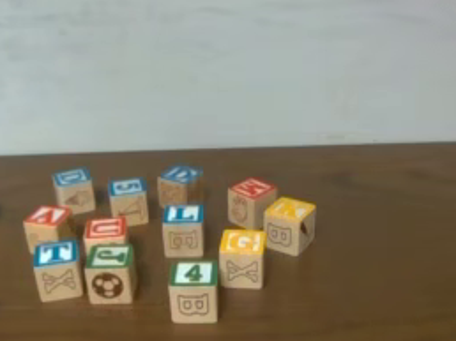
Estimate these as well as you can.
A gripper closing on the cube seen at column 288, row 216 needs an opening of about 4 cm.
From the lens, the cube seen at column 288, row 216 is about 43 cm away.
